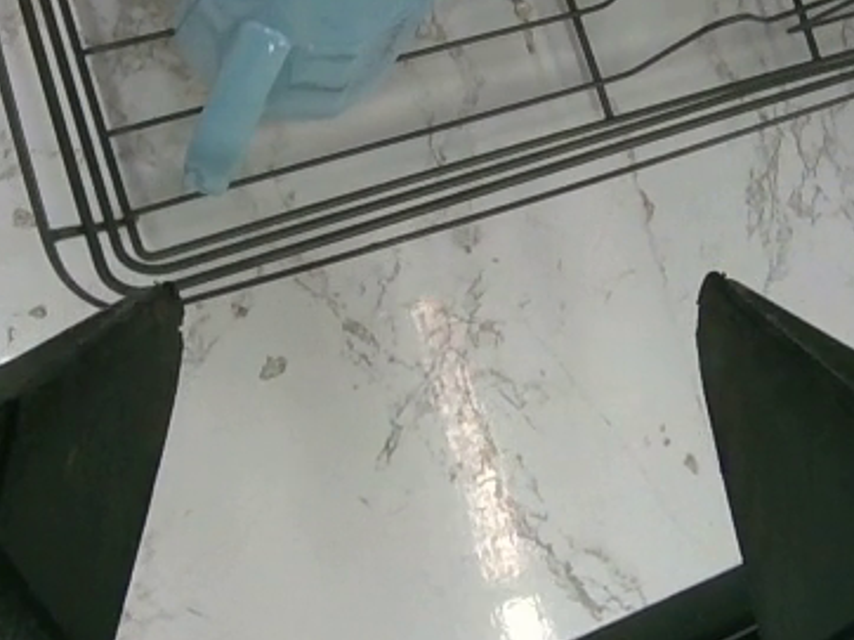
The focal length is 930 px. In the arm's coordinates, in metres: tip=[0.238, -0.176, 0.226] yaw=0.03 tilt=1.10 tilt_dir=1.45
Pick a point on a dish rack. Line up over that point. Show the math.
Dish rack: pixel (390, 239)
Spot straight below the gripper: (287, 346)
Offset right in the picture ≈ 0.038 m
Offset up in the picture ≈ 0.042 m
Picture right, in the arm's axes = (cos(yaw), sin(yaw)) = (cos(0.03), sin(0.03)) = (1.000, 0.030)
Picture up, in the arm's axes = (-sin(yaw), cos(yaw)) = (-0.030, 1.000)
Move = offset right * picture right + offset up * picture up = 0.038 * (1.000, 0.030) + 0.042 * (-0.030, 1.000) = (0.037, 0.043) m
Goal = tip + move = (0.238, -0.176) + (0.037, 0.043) = (0.275, -0.133) m
Length of the move = sqrt(0.037^2 + 0.043^2) = 0.057 m
Already lined up (within 0.02 m)? 0.057 >= 0.02, so no
